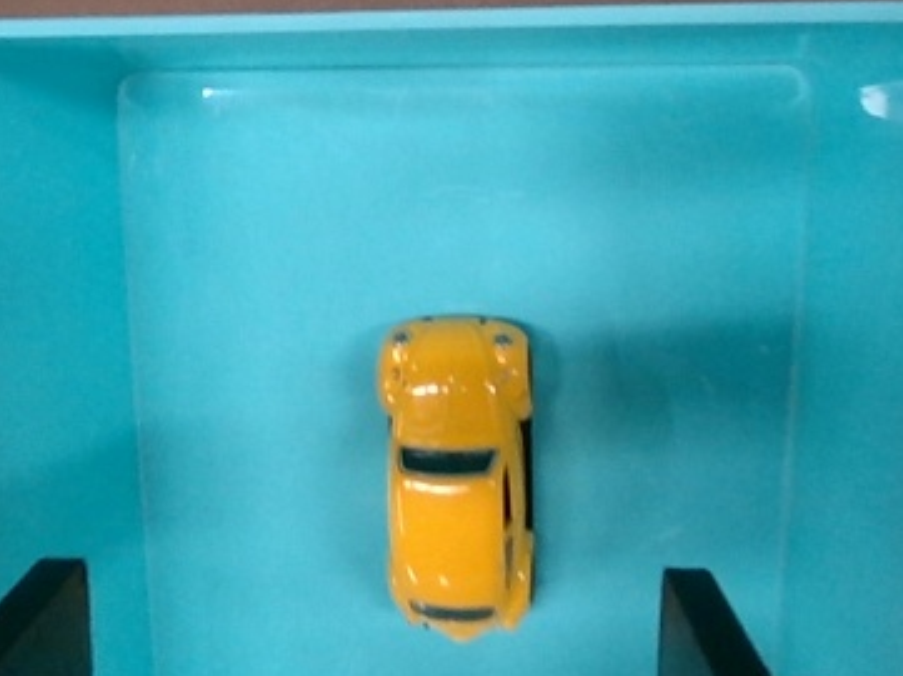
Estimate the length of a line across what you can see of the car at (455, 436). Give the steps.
Physical size: about 10.2 cm
Edges: (453, 316), (459, 639)
Size in the image = sqrt((459 - 453)^2 + (639 - 316)^2) = 323 px
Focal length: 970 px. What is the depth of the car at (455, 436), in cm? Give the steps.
Depth = focal length * physical size / size in the image = 970 * 10.2 / 323 = 30.6 cm
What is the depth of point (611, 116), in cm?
29.9
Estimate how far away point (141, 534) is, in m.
0.345
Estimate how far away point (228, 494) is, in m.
0.341
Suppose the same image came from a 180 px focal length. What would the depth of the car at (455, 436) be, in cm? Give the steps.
Depth = focal length * physical size / size in the image = 180 * 10.2 / 323 = 5.7 cm
